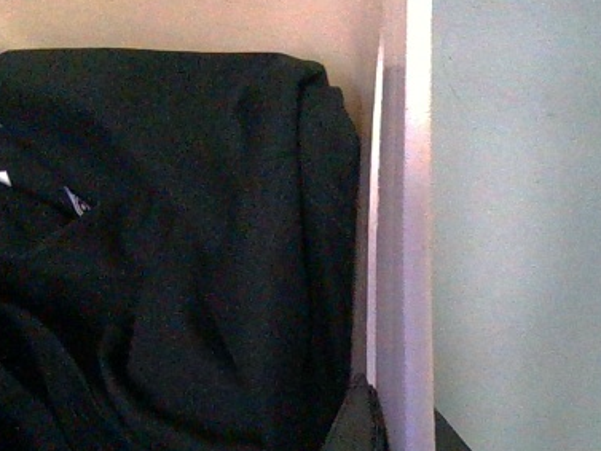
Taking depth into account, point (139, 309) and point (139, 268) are 1.7 cm apart.
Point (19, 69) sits 25.4 cm from the camera.
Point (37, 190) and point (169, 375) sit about 10.0 cm from each other.
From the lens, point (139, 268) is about 24.3 cm away.
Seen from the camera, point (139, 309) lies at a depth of 23.5 cm.
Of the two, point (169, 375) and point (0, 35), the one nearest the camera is point (169, 375).
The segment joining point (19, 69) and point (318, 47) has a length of 11.9 cm.
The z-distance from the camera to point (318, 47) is 23.6 cm.
